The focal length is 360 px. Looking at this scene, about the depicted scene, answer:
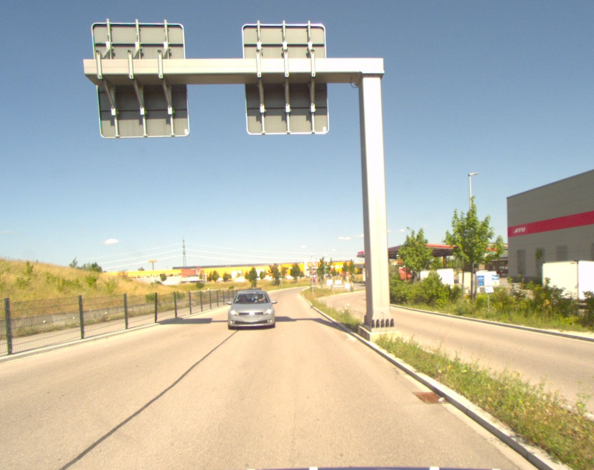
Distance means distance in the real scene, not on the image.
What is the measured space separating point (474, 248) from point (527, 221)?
21162mm

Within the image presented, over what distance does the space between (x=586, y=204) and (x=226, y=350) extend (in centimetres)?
3075

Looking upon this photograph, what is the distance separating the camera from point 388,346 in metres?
8.47

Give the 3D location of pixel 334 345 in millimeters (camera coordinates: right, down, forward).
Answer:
(1064, 3086, 9579)

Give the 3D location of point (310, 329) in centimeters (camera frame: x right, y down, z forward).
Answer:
(56, 370, 1354)

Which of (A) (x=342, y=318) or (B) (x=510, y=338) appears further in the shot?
(A) (x=342, y=318)

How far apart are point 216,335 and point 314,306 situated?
14.9 metres

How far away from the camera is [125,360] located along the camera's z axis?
8.39 m

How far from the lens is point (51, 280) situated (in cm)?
2924

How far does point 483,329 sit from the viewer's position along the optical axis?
11328mm

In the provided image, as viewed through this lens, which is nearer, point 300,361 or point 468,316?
point 300,361

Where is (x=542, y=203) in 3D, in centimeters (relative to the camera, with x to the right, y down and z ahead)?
(2215, -269, 3176)

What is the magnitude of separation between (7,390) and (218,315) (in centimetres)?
1540

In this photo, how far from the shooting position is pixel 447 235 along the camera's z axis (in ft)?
58.0

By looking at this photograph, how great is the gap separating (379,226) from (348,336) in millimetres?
3915

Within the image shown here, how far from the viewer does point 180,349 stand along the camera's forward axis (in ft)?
31.7

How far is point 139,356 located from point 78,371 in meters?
1.53

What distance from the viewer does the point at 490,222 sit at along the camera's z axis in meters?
16.5

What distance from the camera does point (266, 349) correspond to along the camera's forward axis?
9.34 meters

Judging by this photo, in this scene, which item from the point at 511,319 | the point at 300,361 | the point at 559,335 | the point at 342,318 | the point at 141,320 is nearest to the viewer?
the point at 300,361

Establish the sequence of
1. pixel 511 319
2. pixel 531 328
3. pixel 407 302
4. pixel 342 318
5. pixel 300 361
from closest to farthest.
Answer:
1. pixel 300 361
2. pixel 531 328
3. pixel 511 319
4. pixel 342 318
5. pixel 407 302

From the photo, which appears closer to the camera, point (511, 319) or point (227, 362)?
point (227, 362)

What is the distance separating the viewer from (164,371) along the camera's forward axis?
23.2 ft
